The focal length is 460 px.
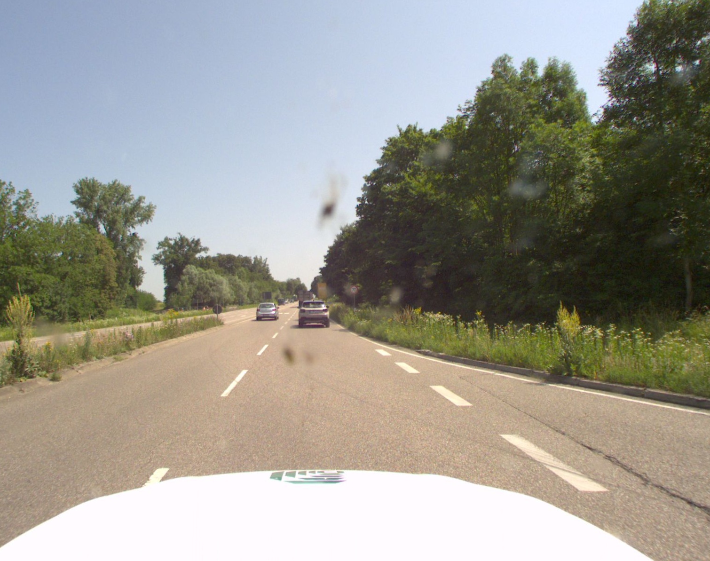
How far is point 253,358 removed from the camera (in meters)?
12.2

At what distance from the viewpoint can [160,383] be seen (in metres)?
8.24

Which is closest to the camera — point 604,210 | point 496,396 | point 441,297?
point 496,396

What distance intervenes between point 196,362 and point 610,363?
29.4 ft

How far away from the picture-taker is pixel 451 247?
23.2m

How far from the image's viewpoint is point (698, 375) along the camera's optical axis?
24.9 ft

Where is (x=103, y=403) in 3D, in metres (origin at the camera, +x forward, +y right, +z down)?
(6.55, -3.91, 1.88)

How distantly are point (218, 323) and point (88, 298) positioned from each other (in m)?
43.3

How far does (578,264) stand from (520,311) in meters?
3.16

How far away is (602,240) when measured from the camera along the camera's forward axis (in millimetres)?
17643

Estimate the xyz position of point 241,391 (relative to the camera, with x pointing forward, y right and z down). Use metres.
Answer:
(7.62, -1.99, 1.89)

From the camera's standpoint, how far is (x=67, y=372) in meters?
8.85

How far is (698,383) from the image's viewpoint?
7157 millimetres

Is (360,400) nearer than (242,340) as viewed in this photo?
Yes

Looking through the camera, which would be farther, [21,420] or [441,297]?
[441,297]

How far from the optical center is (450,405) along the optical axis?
6831mm

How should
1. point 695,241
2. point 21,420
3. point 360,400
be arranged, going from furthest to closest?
1. point 695,241
2. point 360,400
3. point 21,420

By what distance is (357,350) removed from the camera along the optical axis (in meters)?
14.2

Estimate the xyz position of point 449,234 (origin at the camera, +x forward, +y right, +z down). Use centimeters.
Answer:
(2611, 497, -246)

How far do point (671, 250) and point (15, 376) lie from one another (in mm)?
18798

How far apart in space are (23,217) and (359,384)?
5380cm

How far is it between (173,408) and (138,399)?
43.3 inches

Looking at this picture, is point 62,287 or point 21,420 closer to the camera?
point 21,420
